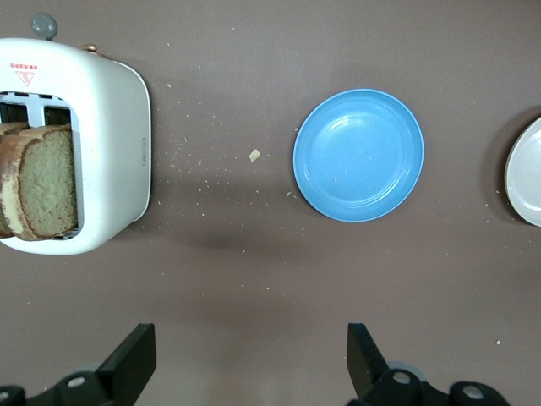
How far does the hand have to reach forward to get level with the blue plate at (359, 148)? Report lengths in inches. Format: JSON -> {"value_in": 13.7}
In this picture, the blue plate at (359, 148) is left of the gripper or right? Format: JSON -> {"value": "right"}
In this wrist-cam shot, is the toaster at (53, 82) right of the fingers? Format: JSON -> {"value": false}
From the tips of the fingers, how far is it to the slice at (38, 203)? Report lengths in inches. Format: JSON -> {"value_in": 10.0}
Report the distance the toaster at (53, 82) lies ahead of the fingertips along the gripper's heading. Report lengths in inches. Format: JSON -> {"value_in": 6.4}
